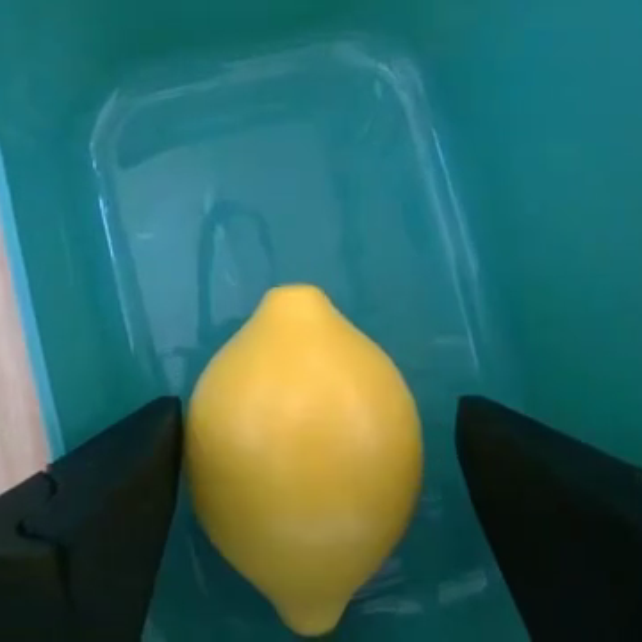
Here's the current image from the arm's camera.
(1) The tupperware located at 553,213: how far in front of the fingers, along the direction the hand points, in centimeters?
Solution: Close to 1.2 centimeters.
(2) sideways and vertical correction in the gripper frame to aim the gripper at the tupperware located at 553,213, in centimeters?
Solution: Aligning the claw with the tupperware located at 553,213 in the tool frame takes 4.3 centimeters to the right and 3.9 centimeters up.
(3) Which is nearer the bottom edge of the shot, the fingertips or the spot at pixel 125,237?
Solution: The fingertips are nearer the bottom of the shot than the spot at pixel 125,237.
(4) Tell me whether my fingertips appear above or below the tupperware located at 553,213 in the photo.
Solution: The fingertips appear below the tupperware located at 553,213 in the photo.
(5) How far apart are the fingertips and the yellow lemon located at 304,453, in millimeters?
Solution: I'd put it at 21 millimeters.
